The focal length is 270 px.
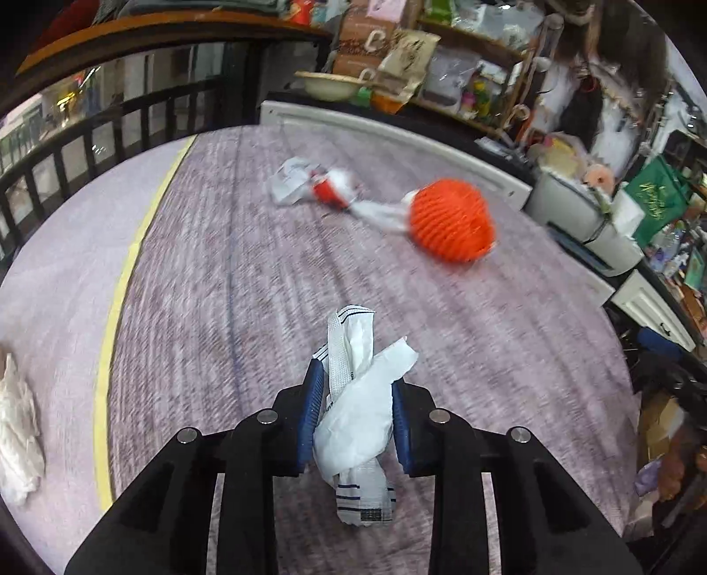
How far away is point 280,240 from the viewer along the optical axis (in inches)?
8.47

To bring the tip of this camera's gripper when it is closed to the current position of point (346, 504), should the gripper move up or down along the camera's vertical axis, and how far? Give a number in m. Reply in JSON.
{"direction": "down", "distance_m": 0.038}

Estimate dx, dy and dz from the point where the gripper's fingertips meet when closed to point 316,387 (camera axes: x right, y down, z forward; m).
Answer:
(-0.015, 0.001, -0.028)

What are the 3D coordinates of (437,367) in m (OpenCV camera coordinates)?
(0.054, 0.046, 0.165)

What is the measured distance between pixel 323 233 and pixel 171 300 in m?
0.14

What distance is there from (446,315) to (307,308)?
4.05 inches

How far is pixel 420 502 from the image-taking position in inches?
4.19

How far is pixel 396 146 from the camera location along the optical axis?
0.47 metres

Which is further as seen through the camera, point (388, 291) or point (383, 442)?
point (388, 291)

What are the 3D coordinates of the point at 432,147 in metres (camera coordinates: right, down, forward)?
(0.194, -0.366, 0.574)

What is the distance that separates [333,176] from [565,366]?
28.2cm

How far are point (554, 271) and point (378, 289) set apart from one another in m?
0.27

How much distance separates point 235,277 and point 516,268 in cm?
28.4

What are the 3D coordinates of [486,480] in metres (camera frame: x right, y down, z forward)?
(0.077, 0.107, 0.117)

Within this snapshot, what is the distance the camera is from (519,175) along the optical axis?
54.1 cm

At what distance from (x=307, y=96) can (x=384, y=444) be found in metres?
0.81

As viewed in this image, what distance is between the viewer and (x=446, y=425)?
0.245 feet

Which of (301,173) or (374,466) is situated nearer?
(374,466)

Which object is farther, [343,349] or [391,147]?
[391,147]

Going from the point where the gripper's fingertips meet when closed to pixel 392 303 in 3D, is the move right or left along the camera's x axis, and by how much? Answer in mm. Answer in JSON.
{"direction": "right", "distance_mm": 28}

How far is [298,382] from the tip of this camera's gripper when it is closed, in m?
0.03

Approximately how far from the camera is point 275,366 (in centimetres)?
14.4

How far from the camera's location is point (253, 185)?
270 millimetres

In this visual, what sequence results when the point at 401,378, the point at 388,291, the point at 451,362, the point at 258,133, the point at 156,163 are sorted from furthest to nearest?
the point at 258,133 → the point at 156,163 → the point at 388,291 → the point at 451,362 → the point at 401,378

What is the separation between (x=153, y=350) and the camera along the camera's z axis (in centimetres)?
12.9

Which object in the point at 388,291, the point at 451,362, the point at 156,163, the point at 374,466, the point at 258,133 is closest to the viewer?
the point at 374,466

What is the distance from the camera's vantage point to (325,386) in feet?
0.37
